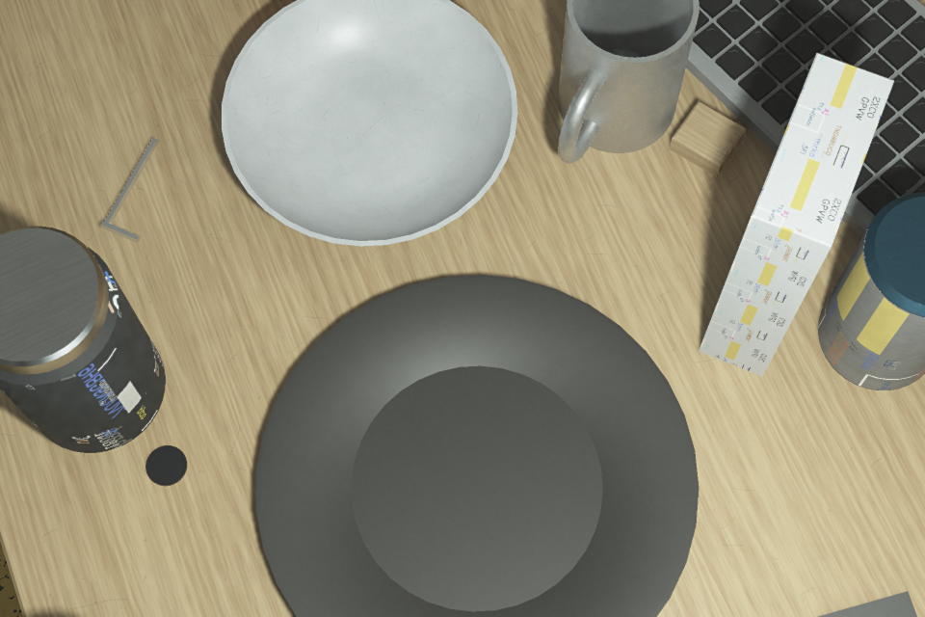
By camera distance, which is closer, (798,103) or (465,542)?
(798,103)

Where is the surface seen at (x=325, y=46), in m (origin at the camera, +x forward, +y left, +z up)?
(0.931, 0.081, 0.154)

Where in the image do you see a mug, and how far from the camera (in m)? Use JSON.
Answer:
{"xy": [621, 83], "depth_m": 0.839}

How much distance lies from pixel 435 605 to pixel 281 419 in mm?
128

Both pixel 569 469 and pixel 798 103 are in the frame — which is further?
pixel 569 469

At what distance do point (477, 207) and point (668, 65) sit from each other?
14.3 cm

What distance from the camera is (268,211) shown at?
87.0cm

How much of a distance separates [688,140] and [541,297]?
5.00 inches

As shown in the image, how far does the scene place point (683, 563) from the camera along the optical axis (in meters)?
0.818

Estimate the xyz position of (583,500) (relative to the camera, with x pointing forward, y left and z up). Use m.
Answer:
(0.841, -0.064, -0.102)

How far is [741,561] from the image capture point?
32.77 inches

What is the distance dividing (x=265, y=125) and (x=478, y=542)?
27.0 centimetres

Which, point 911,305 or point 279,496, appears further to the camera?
point 279,496

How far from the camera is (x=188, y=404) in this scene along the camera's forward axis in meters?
0.866

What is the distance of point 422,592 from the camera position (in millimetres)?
825

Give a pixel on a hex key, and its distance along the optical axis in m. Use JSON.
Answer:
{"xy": [124, 195], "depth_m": 0.907}

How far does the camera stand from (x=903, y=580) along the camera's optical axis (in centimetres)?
82.8

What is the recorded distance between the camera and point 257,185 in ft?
2.900

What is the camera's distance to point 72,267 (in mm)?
738
